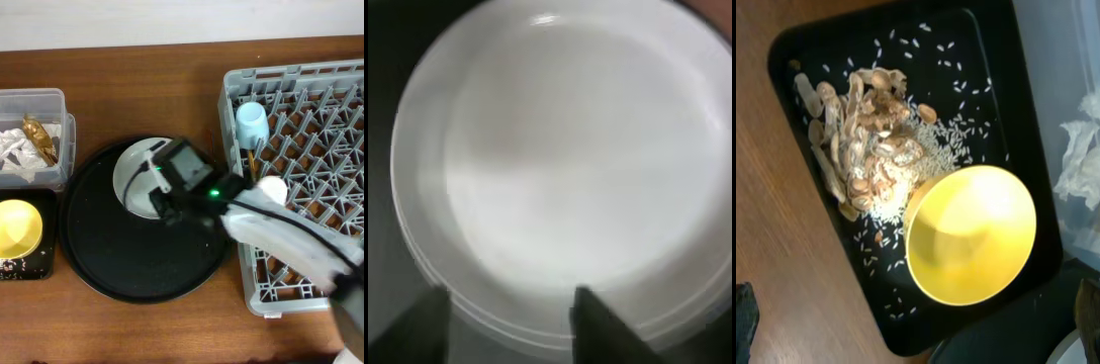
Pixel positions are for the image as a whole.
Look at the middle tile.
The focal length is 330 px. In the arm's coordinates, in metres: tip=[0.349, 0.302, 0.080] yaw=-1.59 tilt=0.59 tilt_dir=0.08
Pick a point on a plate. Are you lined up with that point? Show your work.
Plate: at (593, 161)
Where the gripper would land: (518, 270)
Gap right in the image ~ 0.041 m
Gap up in the image ~ 0.059 m
Image right, in the arm's axes = (cos(yaw), sin(yaw)) = (cos(-1.59), sin(-1.59)) = (-0.019, -1.000)
Image up, in the arm's axes = (-sin(yaw), cos(yaw)) = (1.000, -0.019)
Move = gap right * image right + gap up * image up = 0.041 * (-0.019, -1.000) + 0.059 * (1.000, -0.019) = (0.058, -0.042) m
Target = tip + move = (0.349, 0.302) + (0.058, -0.042) = (0.407, 0.260) m
Length of the move = sqrt(0.058**2 + (-0.042)**2) = 0.072 m
Lined up (within 0.02 m)? 0.072 >= 0.02, so no
